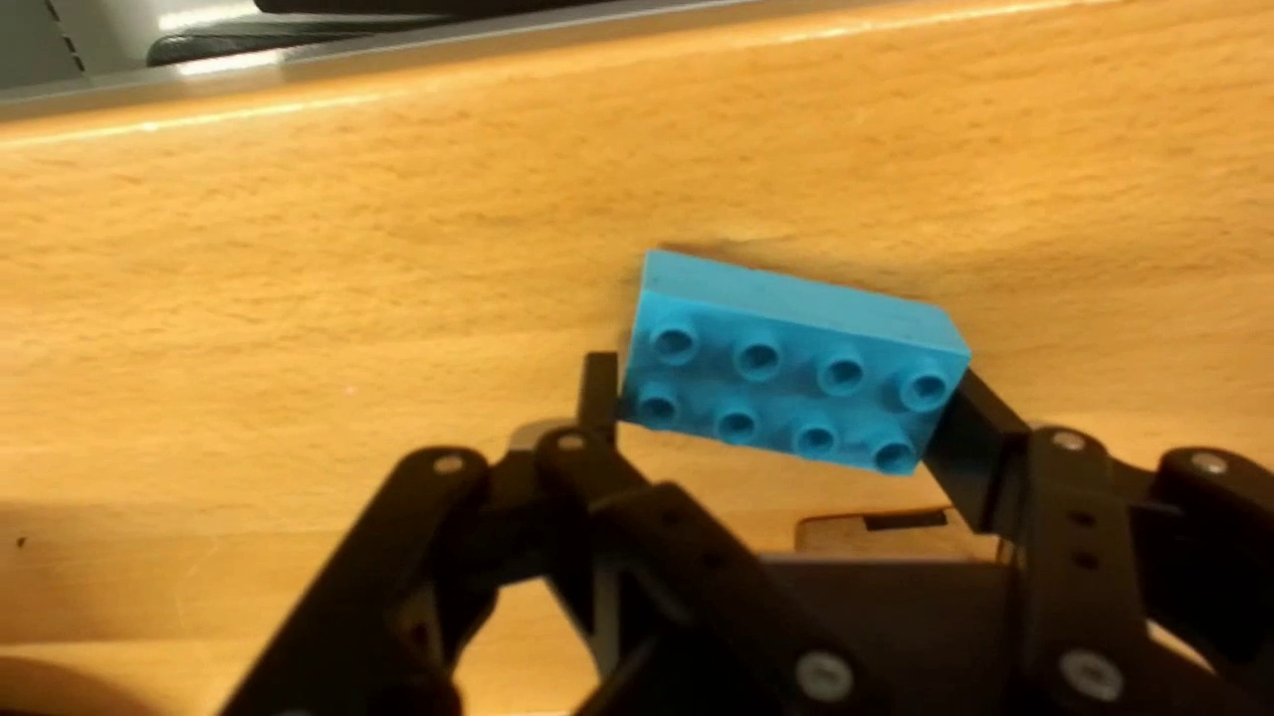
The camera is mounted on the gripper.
Question: How long is the light-blue studded block at its longest point?
Options: 3.2 centimeters | 6.5 centimeters
Answer: 6.5 centimeters

Question: how wide the light-blue studded block is?
Options: 1.1 centimeters | 2.0 centimeters | 3.6 centimeters | 0.6 centimeters
Answer: 3.6 centimeters

Question: Camera distance of the light-blue studded block?
Options: 7.0 centimeters | 14.5 centimeters
Answer: 14.5 centimeters

Question: Could you estimate how far the wooden counter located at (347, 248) is from the camera?
Options: 16.6 centimeters | 10.7 centimeters | 7.0 centimeters
Answer: 16.6 centimeters

Question: Distance of the light-blue studded block located at (796, 382) relative to the wooden counter?
Options: 10.4 centimeters | 2.9 centimeters | 5.5 centimeters
Answer: 10.4 centimeters

